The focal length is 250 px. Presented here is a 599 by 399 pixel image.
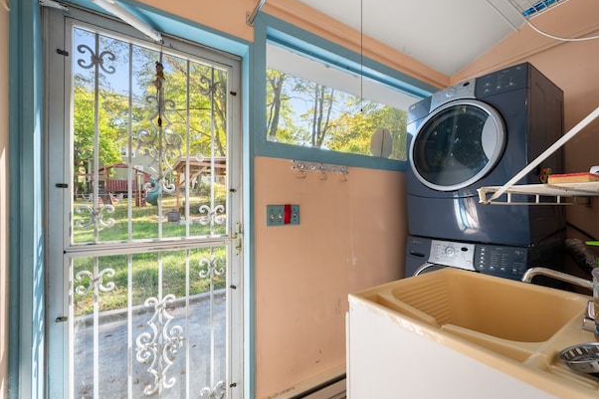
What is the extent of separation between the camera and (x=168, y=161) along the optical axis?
3.87 feet

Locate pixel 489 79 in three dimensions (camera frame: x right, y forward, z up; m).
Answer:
(1.03, 1.34, 0.65)

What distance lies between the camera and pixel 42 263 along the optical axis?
920 mm

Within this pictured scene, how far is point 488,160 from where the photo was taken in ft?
4.39

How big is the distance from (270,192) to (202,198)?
344mm

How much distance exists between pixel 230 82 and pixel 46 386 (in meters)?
1.52

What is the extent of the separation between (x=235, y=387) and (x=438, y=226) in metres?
1.48

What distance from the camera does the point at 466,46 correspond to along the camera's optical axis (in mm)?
1841

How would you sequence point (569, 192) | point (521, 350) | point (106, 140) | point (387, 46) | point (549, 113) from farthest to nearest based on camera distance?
point (387, 46) > point (549, 113) > point (106, 140) > point (569, 192) > point (521, 350)

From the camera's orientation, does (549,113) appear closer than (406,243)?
Yes

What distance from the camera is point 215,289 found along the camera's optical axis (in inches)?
50.5

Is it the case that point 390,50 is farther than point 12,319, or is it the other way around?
point 390,50

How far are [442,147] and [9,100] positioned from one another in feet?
6.61

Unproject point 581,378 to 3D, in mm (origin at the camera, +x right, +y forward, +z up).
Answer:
(452, 389, -287)

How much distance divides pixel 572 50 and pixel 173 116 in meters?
2.42

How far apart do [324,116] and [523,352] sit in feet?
4.92

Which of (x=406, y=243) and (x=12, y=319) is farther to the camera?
(x=406, y=243)

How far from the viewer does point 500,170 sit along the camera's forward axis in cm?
128

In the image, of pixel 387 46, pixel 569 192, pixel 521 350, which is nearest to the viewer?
pixel 521 350

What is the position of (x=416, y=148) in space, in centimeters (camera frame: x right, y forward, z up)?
(79, 166, 34)

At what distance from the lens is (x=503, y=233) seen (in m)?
1.29

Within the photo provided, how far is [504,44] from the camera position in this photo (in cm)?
182

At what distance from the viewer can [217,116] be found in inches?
51.7
